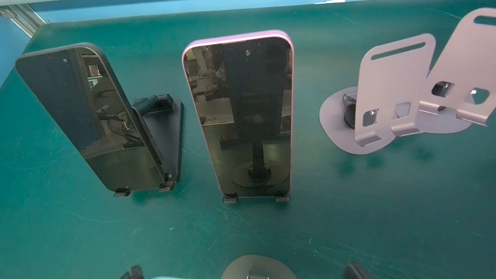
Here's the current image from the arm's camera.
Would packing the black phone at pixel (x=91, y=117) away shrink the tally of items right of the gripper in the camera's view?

no

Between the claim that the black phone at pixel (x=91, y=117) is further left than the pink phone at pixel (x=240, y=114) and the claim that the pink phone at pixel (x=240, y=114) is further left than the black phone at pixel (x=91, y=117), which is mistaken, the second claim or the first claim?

the second claim

